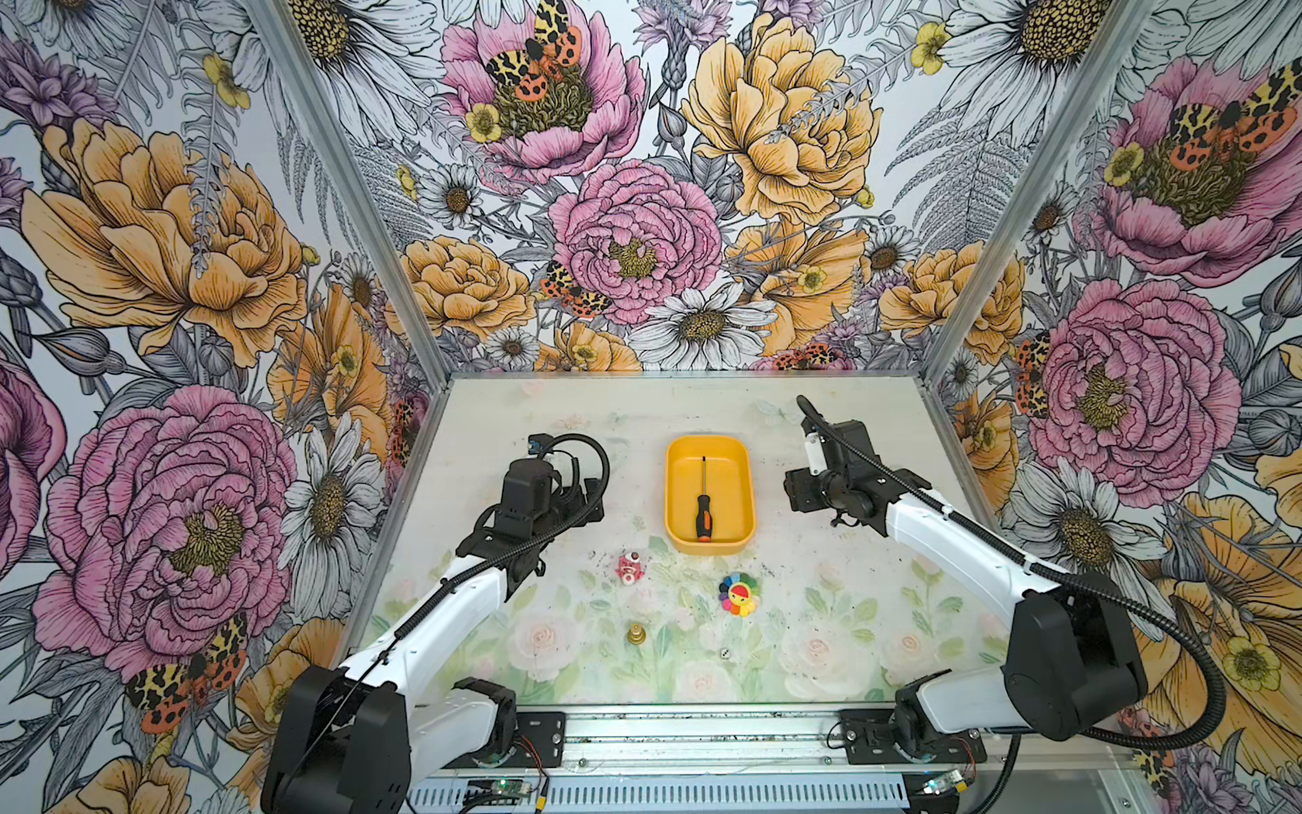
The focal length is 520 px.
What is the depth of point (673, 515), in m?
0.99
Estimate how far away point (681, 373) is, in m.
1.29
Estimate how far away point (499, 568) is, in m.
0.58
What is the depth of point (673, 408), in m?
1.19
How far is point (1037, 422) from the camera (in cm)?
93.0
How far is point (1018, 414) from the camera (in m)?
0.99
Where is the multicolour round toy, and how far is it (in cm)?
(739, 592), 88.0 cm
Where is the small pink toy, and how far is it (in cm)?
(630, 570), 88.0 cm
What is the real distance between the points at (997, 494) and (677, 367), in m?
0.74
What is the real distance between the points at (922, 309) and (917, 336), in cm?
7.7
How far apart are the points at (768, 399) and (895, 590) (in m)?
0.48
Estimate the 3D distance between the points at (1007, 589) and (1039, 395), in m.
0.62
